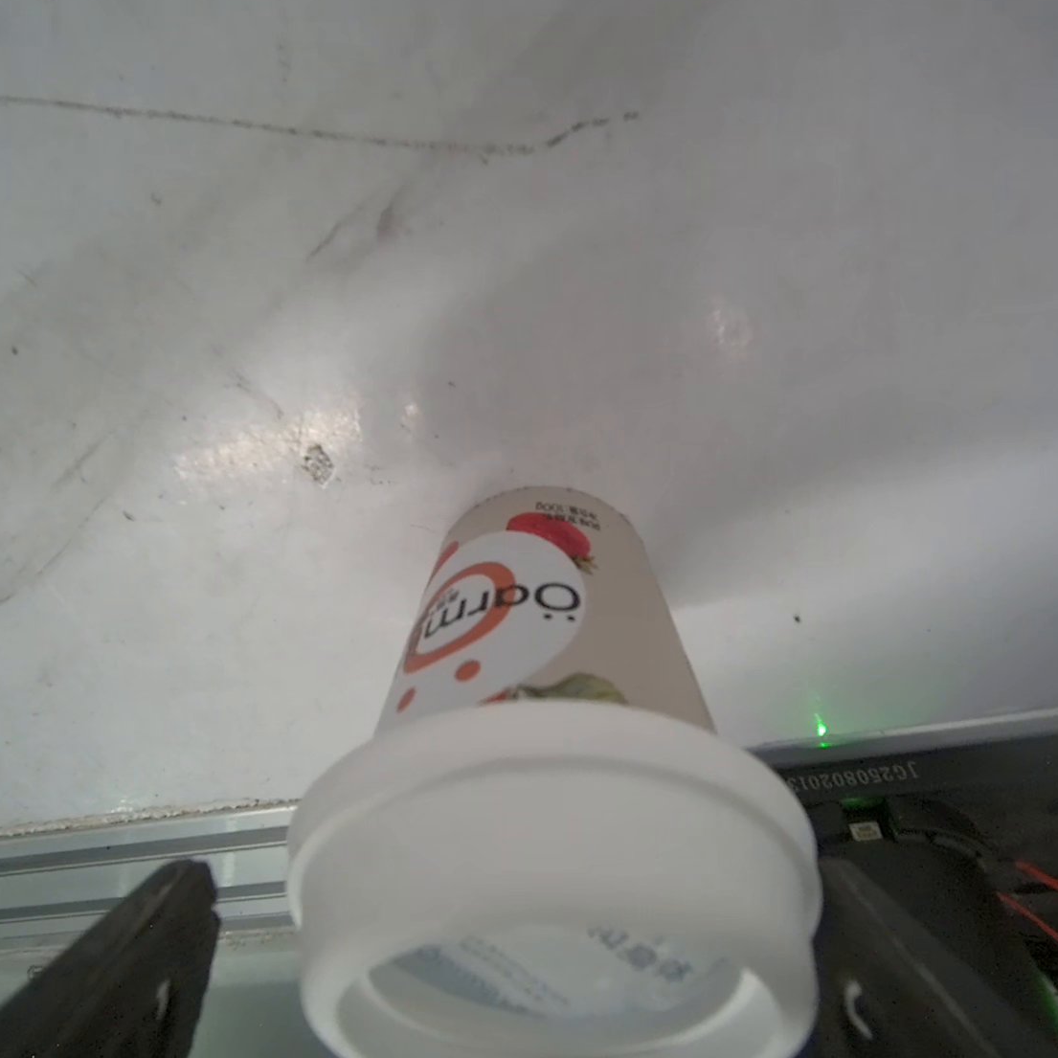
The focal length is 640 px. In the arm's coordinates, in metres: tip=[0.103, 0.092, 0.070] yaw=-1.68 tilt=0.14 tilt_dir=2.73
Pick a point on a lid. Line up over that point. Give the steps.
Lid: at (547, 831)
Spot straight below the gripper: (523, 608)
Gap right in the image: about 0.004 m
Gap up in the image: about 0.038 m, ignoring height (the point only appears below the landing spot because of the viewpoint)
Image right, in the arm's axes = (cos(yaw), sin(yaw)) = (cos(-1.68), sin(-1.68)) = (-0.109, -0.994)
Image up, in the arm's axes = (-sin(yaw), cos(yaw)) = (0.994, -0.109)
Move = gap right * image right + gap up * image up = 0.004 * (-0.109, -0.994) + 0.038 * (0.994, -0.109) = (0.037, -0.008) m
Target = tip + move = (0.103, 0.092) + (0.037, -0.008) = (0.140, 0.084) m
Distance to move = sqrt(0.037^2 + (-0.008)^2) = 0.038 m
Lined up before moving (within 0.02 m)? 0.038 >= 0.02, so no
